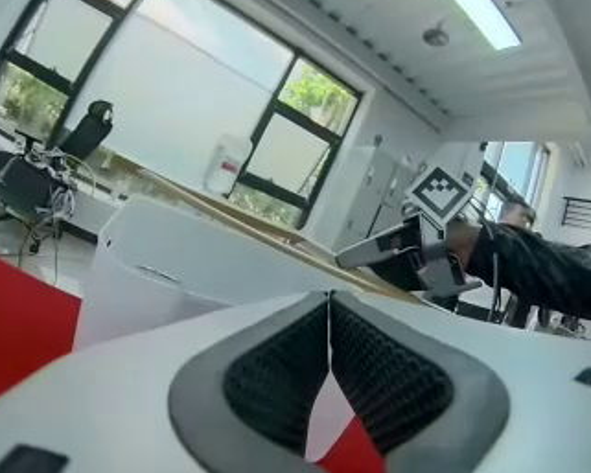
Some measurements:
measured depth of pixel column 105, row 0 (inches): 76
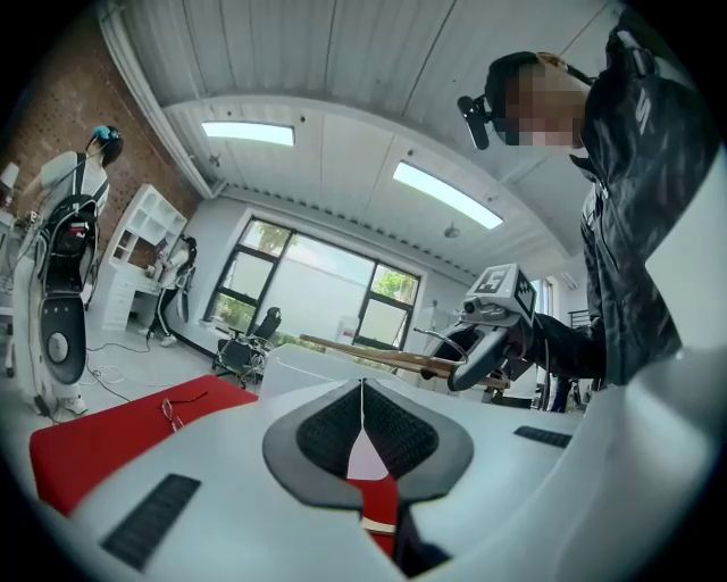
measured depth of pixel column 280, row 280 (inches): 121
